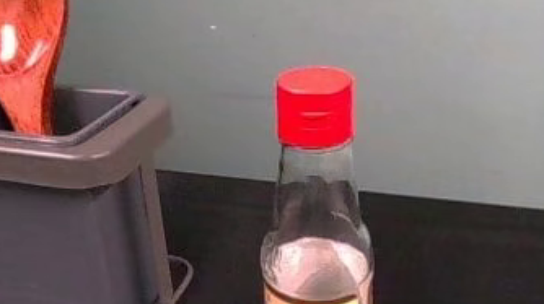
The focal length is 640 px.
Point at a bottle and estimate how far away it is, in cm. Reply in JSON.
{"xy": [315, 256], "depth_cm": 25.3}
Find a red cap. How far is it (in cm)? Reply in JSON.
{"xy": [315, 95], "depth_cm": 24.1}
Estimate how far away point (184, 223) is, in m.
0.47
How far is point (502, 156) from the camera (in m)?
0.78
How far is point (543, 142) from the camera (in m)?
0.76
